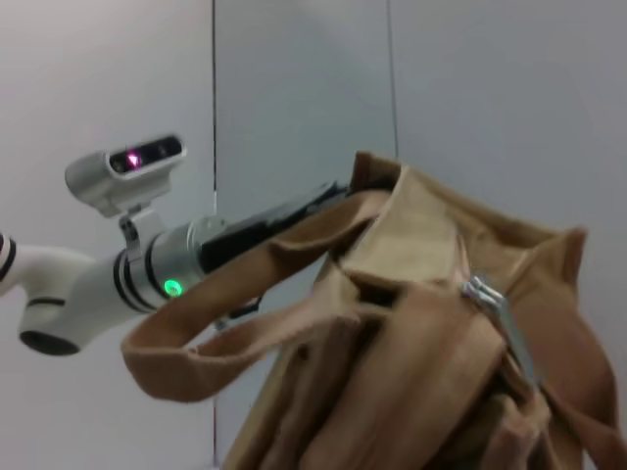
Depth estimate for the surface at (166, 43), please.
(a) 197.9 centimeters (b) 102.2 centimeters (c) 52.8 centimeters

(b) 102.2 centimeters

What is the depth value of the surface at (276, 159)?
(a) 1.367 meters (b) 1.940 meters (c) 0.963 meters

(c) 0.963 meters

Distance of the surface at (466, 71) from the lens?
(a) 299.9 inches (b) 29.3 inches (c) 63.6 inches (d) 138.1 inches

(b) 29.3 inches

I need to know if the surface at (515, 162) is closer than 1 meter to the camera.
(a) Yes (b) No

(a) Yes

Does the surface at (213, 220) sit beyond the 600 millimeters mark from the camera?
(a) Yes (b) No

(b) No

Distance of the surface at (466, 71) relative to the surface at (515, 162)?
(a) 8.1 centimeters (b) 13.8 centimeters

(b) 13.8 centimeters

